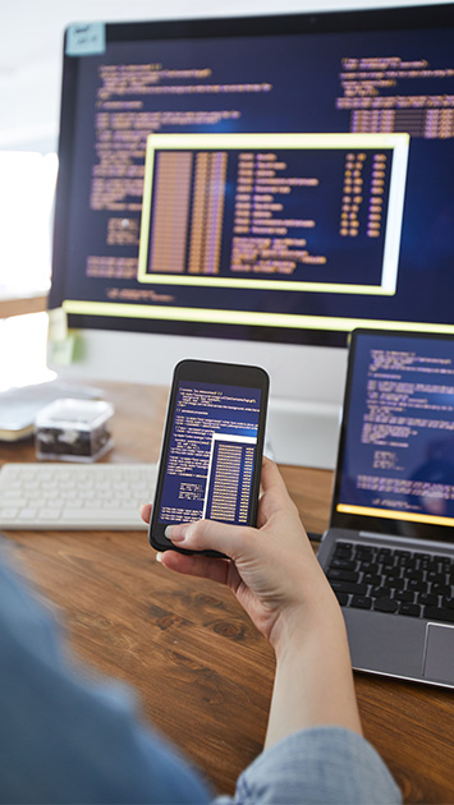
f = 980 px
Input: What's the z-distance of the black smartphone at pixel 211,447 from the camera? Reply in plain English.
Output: The range from the camera to the black smartphone at pixel 211,447 is 26.5 inches.
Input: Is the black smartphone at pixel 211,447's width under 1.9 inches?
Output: no
